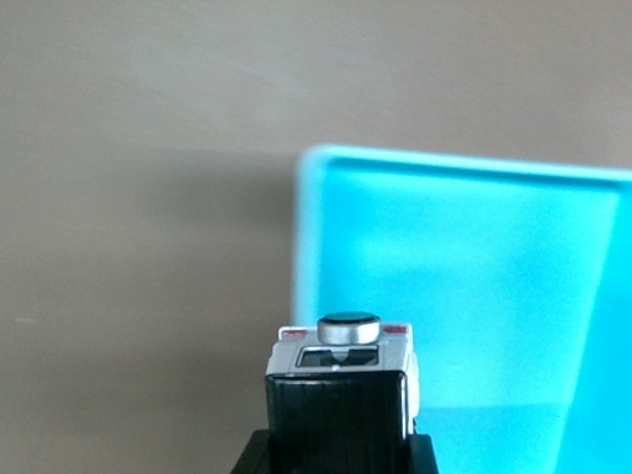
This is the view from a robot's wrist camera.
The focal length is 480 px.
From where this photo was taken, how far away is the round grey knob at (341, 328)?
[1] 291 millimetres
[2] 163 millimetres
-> [2]
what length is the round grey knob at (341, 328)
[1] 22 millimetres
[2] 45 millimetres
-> [1]
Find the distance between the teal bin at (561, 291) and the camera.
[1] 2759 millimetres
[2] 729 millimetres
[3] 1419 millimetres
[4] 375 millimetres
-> [4]
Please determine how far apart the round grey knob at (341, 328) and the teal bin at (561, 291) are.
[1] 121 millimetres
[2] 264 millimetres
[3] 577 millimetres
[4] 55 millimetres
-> [2]
